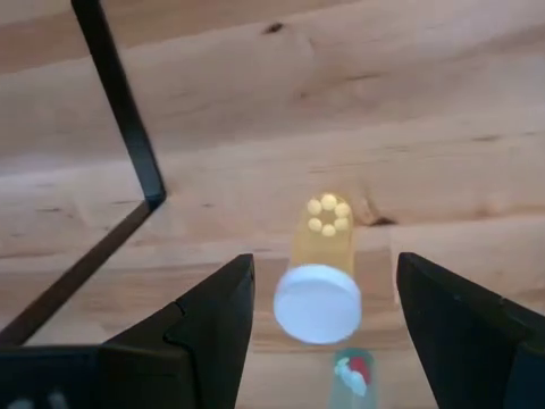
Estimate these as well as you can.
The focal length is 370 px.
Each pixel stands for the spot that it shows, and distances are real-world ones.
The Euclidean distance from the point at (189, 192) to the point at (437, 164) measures 11.0 cm.
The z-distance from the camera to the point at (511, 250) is 15.5 cm.
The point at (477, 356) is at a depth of 6.5 cm.
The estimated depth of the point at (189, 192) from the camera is 17.4 cm.
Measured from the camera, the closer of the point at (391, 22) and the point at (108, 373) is the point at (108, 373).
